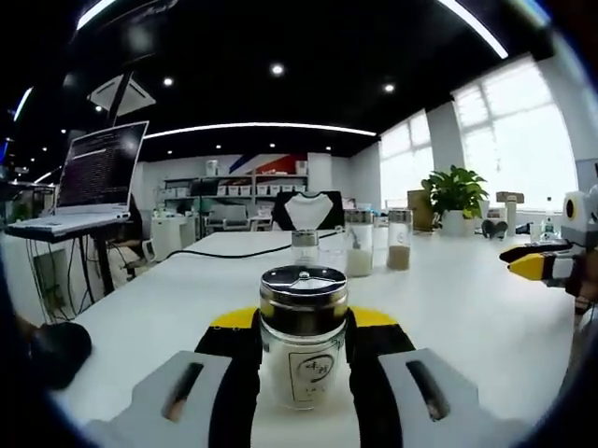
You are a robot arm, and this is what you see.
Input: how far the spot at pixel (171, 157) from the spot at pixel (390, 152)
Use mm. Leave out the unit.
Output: 6007
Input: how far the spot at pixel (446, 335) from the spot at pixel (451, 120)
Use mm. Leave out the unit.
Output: 3182
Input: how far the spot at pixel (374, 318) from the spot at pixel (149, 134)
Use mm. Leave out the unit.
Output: 5103
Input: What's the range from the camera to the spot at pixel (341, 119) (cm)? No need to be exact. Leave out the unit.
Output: 398
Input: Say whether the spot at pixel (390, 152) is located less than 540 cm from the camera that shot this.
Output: Yes
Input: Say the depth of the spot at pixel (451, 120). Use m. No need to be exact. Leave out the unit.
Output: 2.00
